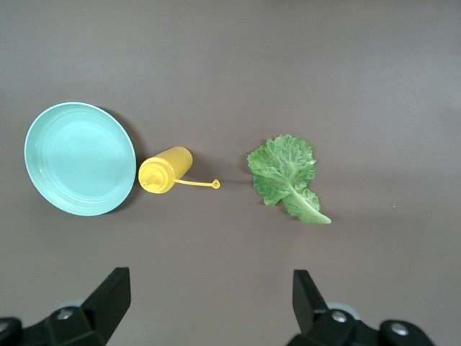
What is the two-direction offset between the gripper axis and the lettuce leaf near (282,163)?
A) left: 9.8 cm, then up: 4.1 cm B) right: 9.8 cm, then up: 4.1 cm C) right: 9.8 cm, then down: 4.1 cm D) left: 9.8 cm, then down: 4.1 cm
B) right: 9.8 cm, then up: 4.1 cm
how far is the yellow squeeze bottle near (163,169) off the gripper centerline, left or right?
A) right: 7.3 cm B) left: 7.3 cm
B) left: 7.3 cm
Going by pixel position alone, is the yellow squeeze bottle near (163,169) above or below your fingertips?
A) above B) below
A) above
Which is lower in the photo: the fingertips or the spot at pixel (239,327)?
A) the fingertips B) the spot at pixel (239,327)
B) the spot at pixel (239,327)
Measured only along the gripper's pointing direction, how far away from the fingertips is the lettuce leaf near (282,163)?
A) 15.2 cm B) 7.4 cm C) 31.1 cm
C) 31.1 cm
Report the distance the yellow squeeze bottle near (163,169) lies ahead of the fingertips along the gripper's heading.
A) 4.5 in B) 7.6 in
B) 7.6 in
